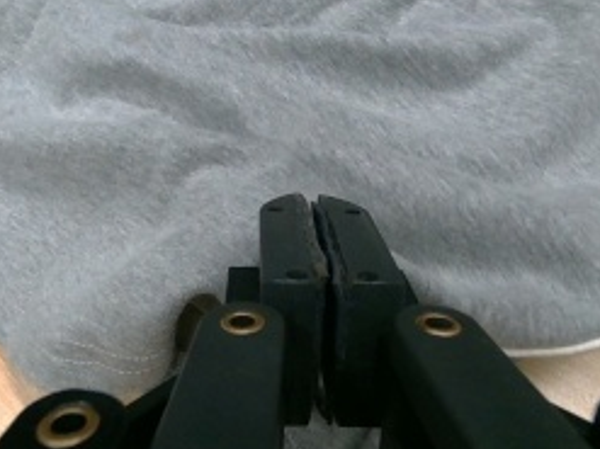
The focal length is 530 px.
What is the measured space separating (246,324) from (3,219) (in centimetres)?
14.8

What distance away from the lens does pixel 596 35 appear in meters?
0.21

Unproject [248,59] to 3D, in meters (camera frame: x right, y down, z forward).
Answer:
(-0.020, -0.065, 0.206)

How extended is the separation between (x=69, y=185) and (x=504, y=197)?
5.80 inches

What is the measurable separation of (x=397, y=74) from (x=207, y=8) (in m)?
0.09

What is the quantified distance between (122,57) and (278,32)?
0.06 meters

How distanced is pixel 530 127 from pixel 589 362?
7.9 centimetres

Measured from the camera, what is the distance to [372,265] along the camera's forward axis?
8.5 centimetres

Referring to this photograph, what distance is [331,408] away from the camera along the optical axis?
3.37 inches

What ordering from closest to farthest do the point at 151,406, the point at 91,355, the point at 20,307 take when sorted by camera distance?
the point at 151,406, the point at 91,355, the point at 20,307

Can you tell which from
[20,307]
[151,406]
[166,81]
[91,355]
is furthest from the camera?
[166,81]

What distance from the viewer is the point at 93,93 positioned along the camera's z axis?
202 mm

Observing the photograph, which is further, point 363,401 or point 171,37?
point 171,37

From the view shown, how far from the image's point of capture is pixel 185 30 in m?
0.21

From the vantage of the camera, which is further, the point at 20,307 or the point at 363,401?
the point at 20,307

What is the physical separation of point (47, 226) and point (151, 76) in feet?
0.22

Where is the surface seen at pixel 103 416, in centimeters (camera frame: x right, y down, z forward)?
(-2.3, 2.2, 6.0)

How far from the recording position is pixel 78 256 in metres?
0.17

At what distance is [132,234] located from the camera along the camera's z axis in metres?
0.17

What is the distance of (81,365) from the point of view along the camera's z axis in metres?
0.14

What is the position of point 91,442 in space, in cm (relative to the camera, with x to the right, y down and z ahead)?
(-2.3, 2.4, 5.6)

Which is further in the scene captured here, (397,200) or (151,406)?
(397,200)

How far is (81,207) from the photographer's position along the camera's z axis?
0.605 ft
